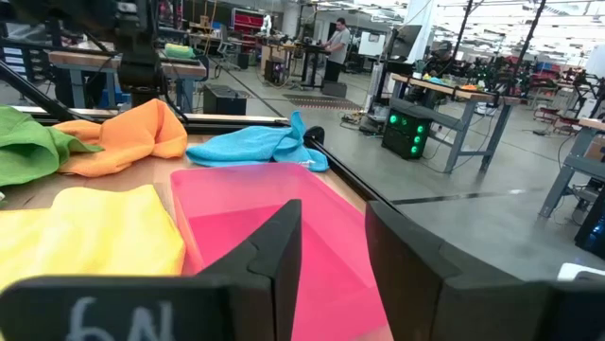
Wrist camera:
Question: Which is farther from the spot the photo was taken from, point (371,86) or point (147,197)?
Answer: Point (371,86) sits farther back.

Question: I want to know how far point (580,61) is from the camera. Use feet.
Answer: Around 14.3 ft.

Question: Point (586,242) is how far from the camera (feet)?
Answer: Around 7.3 ft.

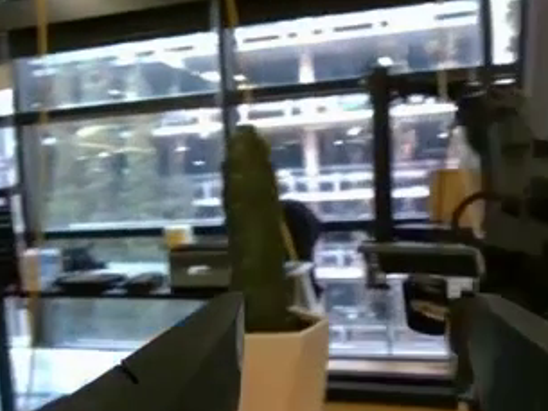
Question: Which is farther from the spot the photo was taken from, point (132,101) or point (453,307)?
Answer: Point (132,101) sits farther back.

Question: I want to know how far point (146,139) is from the camera. Use feet.
Answer: Around 11.4 ft.

Question: Point (248,318) is how far from the camera (feet)?
Answer: Around 2.1 ft.

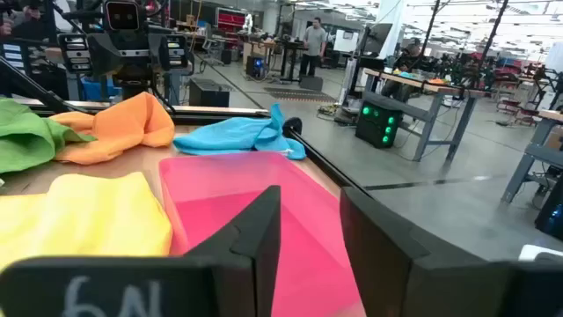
Question: Which is farther from the spot the photo was taken from, point (475,226) or point (149,235)?
Answer: Point (475,226) sits farther back.

Question: I want to know how far point (387,54) is from the camera. Use feet.
Answer: Around 14.1 ft.

Question: Point (135,217) is how far from the camera (feet)?
Answer: Around 1.2 ft.

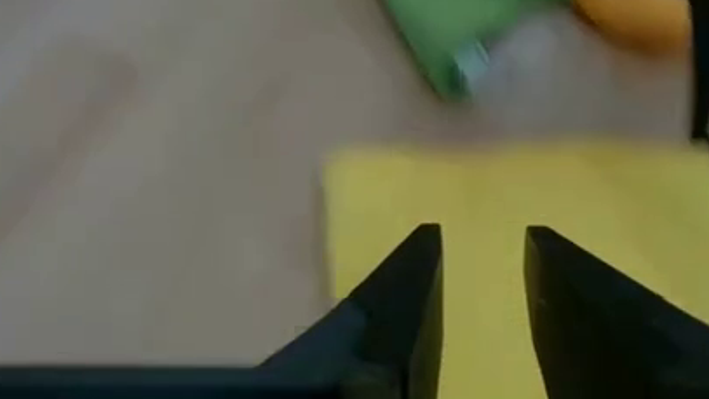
Question: Which is farther from the spot the photo was taken from, point (403,154) or point (654,58)?
Answer: Point (654,58) sits farther back.

Question: I want to know how far point (582,194) is from the camera. Use feet.
Answer: Around 0.8 ft.

Question: Point (141,6) is how far from the camera (feet)?
Answer: Around 0.8 ft.

